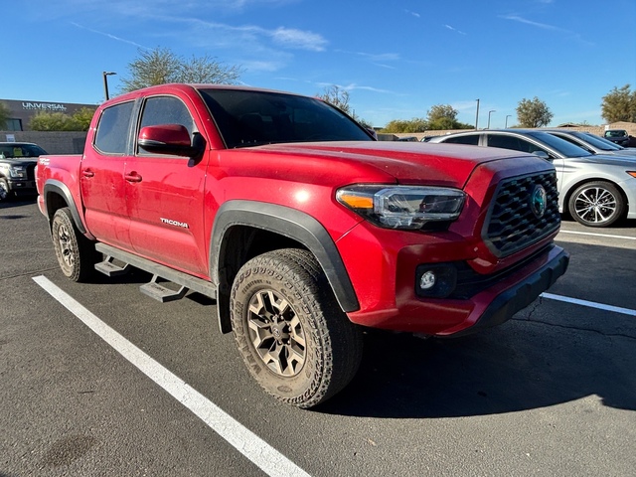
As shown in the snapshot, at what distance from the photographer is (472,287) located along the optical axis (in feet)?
7.50

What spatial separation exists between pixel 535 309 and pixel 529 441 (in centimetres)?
200

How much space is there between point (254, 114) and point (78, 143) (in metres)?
33.8

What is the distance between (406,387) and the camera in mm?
2885

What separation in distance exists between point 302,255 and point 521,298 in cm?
119

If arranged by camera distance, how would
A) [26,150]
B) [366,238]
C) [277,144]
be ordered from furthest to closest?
[26,150] → [277,144] → [366,238]

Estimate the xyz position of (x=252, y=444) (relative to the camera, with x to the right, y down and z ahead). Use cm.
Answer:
(-34, 107, 234)

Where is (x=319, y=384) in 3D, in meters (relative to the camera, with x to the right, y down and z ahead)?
(0.01, 0.79, 2.45)

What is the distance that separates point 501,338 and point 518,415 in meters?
1.07

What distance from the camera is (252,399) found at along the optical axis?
109 inches

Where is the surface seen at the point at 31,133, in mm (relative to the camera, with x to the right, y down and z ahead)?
(-20566, -7521, 32469)

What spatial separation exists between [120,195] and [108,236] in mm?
585

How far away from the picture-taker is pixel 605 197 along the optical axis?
7.65 metres

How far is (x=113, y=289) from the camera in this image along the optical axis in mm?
4793

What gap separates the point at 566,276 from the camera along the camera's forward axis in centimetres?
504

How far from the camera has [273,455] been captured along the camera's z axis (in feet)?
7.41

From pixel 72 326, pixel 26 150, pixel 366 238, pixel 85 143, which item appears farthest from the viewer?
pixel 26 150

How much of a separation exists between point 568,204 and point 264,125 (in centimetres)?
677

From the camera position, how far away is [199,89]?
3373 millimetres

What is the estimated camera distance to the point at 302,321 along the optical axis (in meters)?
2.42

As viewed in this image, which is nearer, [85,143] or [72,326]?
[72,326]

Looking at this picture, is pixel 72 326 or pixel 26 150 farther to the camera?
pixel 26 150

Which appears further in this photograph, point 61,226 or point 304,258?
point 61,226
